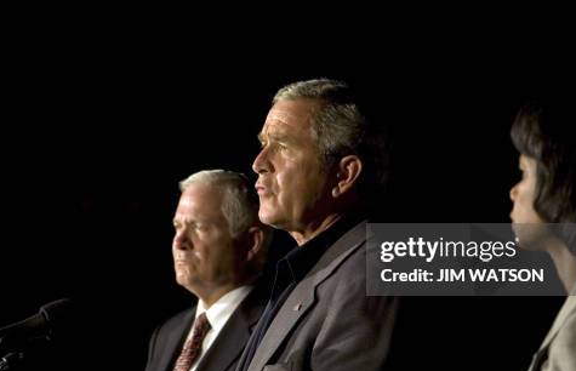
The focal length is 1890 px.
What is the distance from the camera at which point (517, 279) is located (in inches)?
208

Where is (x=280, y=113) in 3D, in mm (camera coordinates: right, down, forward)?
(-20, -200, 5242)

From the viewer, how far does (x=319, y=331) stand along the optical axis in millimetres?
4399

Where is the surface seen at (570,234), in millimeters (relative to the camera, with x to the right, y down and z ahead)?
(515, 90, 3439)

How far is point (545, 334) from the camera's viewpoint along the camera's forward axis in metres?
5.27

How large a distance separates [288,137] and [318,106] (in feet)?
0.43

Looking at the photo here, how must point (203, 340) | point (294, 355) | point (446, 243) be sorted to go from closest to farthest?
point (294, 355), point (446, 243), point (203, 340)

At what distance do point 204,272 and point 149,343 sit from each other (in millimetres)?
983

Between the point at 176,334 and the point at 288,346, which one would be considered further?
the point at 176,334

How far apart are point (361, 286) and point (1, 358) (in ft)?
3.20

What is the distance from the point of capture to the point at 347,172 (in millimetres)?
5046

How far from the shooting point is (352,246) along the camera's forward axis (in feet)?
15.6

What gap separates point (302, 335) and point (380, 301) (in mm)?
223

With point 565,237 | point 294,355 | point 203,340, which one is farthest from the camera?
point 203,340

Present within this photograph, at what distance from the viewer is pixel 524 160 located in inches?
143

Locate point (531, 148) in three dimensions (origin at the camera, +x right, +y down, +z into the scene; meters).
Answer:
(0.46, -0.07, 3.55)

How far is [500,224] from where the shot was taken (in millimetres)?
5532

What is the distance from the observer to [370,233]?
4.82 m

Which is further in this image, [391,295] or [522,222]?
[391,295]

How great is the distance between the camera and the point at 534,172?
11.6 feet

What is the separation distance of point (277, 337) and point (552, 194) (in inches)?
50.4

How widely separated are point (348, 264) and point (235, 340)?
5.67 ft

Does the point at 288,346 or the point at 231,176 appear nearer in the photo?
the point at 288,346
